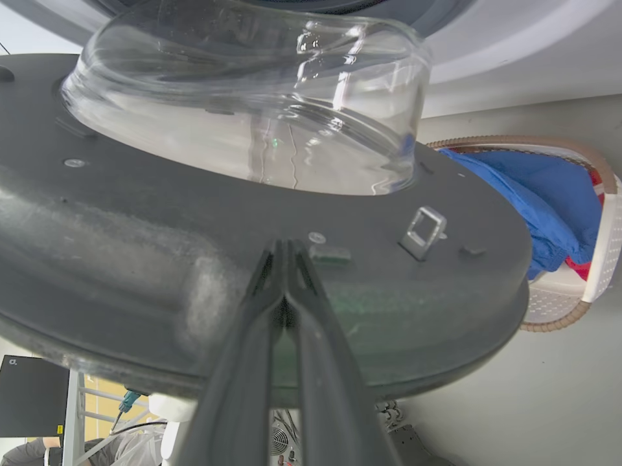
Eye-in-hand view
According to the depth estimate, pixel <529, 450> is 56.4cm from the camera.
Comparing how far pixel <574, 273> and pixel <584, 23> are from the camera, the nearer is pixel <584, 23>.
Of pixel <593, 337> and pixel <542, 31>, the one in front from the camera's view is pixel <542, 31>.
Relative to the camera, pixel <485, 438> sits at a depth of 62.4cm.
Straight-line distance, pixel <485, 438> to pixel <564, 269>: 36.7cm.
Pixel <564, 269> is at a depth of 47.6cm.
